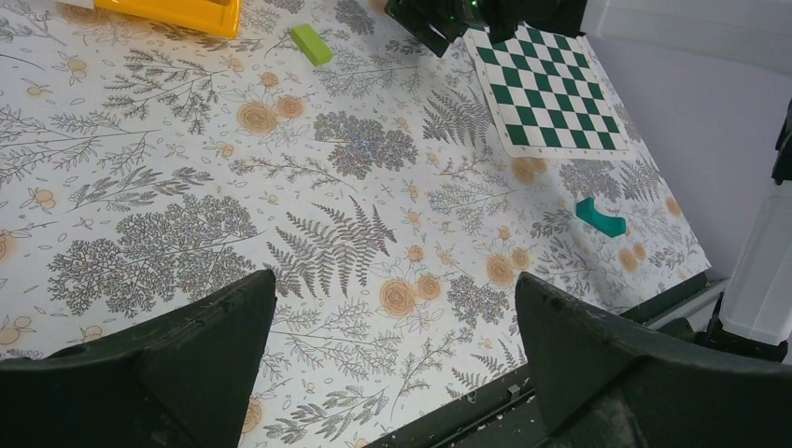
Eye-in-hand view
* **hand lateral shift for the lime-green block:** left: 107mm
